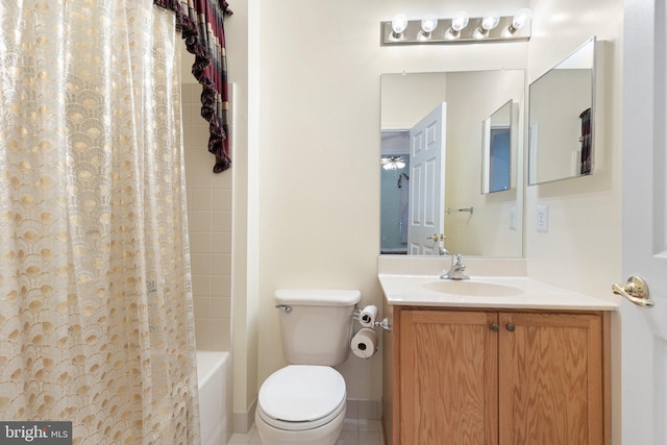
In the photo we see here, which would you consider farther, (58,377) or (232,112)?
(232,112)

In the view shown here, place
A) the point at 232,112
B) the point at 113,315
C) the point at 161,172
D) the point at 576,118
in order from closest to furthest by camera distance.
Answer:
the point at 113,315, the point at 161,172, the point at 576,118, the point at 232,112

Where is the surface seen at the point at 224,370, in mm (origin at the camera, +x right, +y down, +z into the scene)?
(-538, 730, 1517)

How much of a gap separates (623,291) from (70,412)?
1.37m

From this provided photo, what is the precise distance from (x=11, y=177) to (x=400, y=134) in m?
1.59

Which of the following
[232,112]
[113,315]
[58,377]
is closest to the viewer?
[58,377]

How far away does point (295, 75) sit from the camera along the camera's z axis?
180 cm

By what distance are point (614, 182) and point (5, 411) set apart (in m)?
1.86

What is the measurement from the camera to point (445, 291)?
5.24 ft

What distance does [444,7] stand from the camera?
1.76 meters

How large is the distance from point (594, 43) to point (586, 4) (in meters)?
0.25

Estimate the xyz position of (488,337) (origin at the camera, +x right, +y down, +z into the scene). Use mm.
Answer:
(585, 433, 1161)

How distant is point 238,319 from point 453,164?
57.5 inches

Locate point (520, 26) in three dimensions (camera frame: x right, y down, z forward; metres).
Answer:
(1.02, -1.07, 1.68)

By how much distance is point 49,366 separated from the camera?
69 centimetres

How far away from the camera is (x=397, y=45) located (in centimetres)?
177

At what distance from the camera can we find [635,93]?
74cm

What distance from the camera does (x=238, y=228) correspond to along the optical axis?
5.37ft

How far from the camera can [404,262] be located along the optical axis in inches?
68.7

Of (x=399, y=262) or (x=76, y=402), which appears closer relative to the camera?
(x=76, y=402)

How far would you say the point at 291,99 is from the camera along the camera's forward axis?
1.81 m

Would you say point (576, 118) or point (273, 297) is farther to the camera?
point (273, 297)

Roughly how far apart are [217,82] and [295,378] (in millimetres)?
1438
